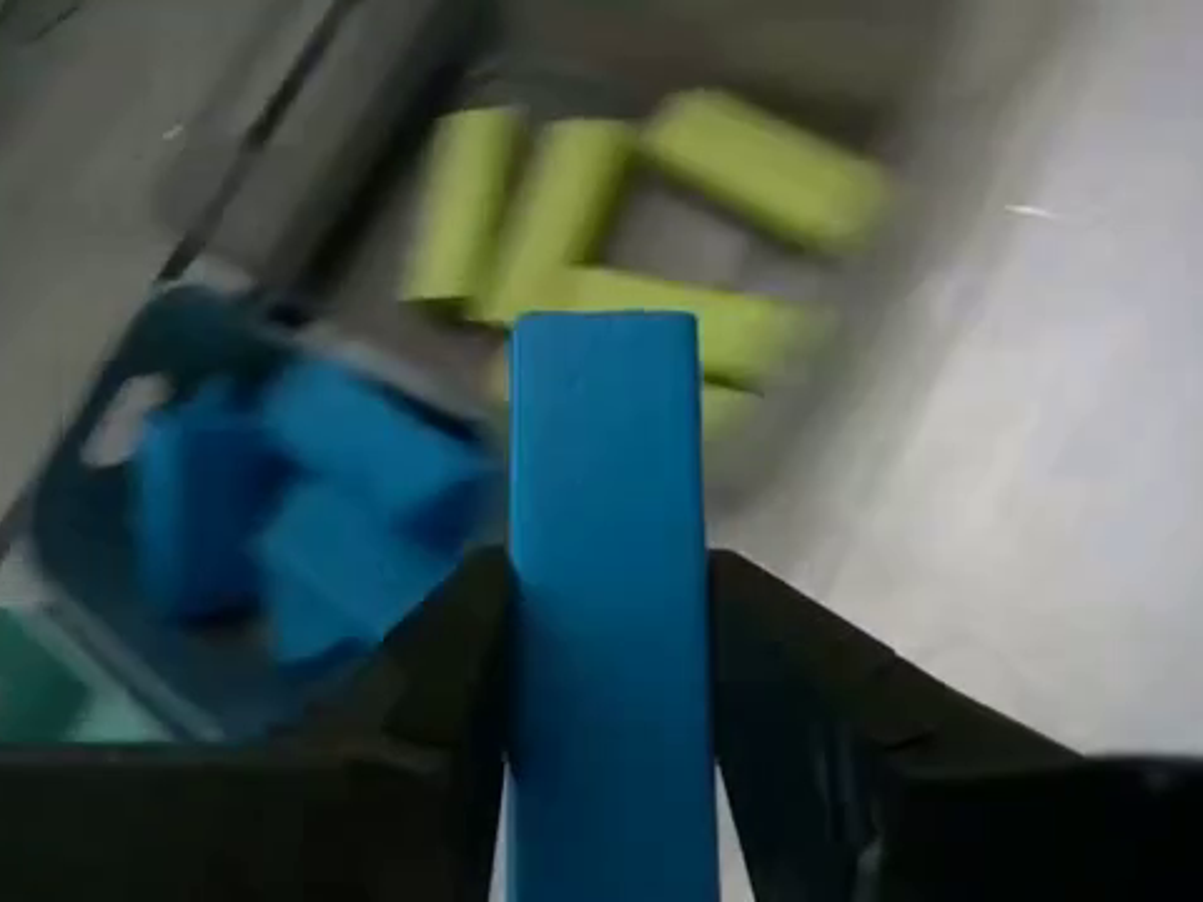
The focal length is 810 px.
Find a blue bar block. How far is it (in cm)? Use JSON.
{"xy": [206, 467], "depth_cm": 25.1}
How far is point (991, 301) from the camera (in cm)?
22.1
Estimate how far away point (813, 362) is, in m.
0.235
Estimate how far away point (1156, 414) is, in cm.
19.7
